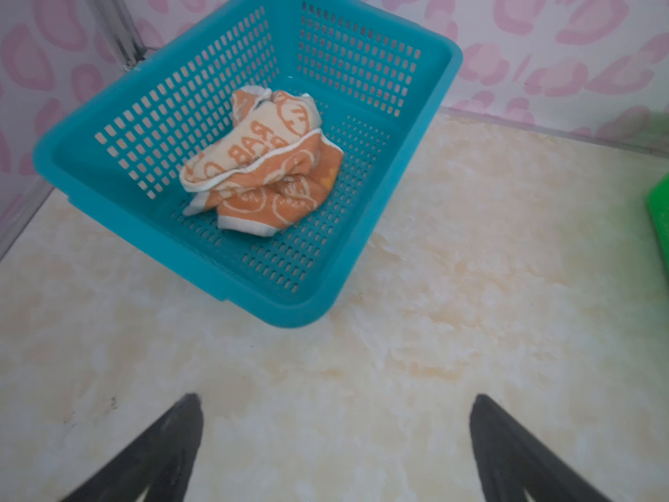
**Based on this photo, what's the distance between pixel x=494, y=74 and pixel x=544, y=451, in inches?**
18.7 inches

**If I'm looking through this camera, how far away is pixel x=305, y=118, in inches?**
13.1 inches

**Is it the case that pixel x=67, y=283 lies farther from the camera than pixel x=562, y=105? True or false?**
False

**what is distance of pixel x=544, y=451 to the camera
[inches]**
2.7 inches

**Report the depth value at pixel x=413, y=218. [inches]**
13.4 inches

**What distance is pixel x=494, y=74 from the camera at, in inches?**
15.9 inches

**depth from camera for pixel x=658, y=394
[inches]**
10.9 inches

